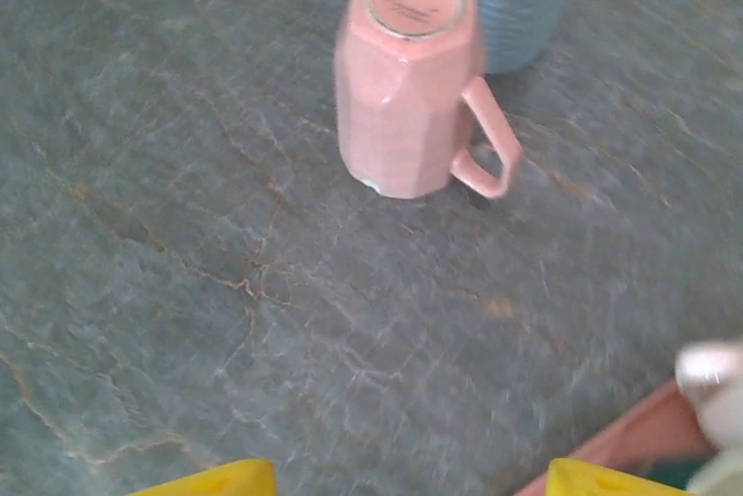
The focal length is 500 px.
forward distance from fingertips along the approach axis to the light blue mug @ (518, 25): 285 mm
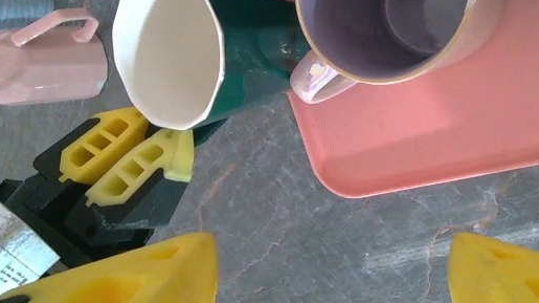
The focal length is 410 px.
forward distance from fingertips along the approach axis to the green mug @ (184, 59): 160 mm
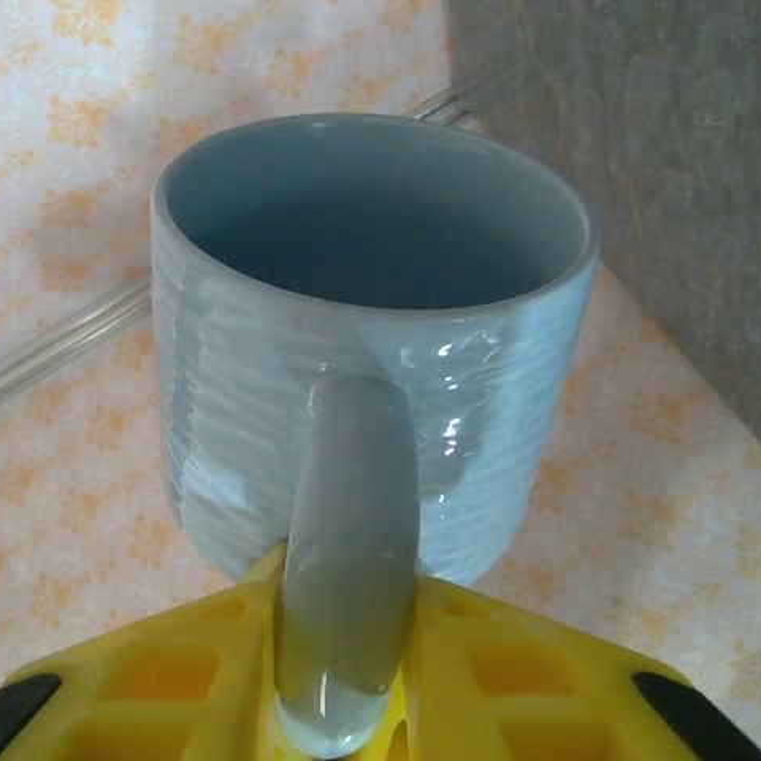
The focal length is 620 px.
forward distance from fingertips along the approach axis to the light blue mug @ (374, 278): 91 mm
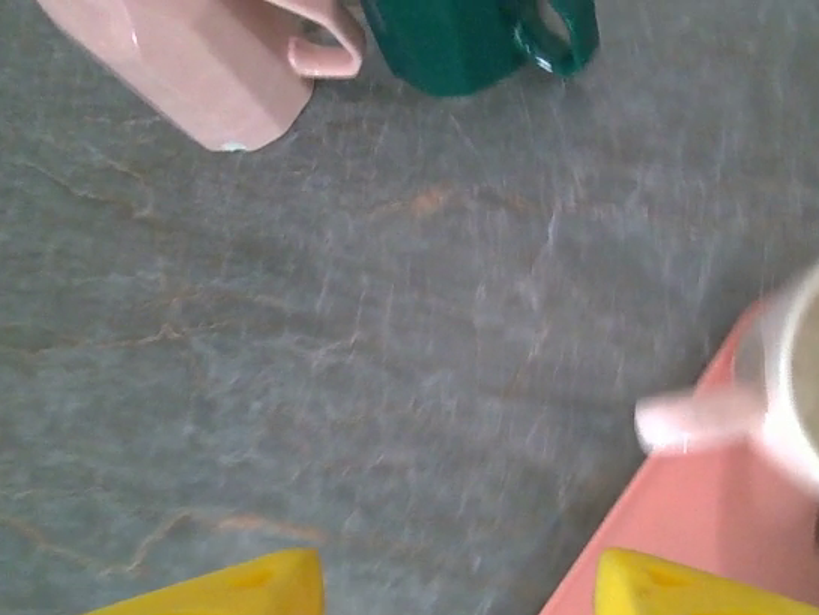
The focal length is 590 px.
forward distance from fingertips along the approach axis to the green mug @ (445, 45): 212 mm
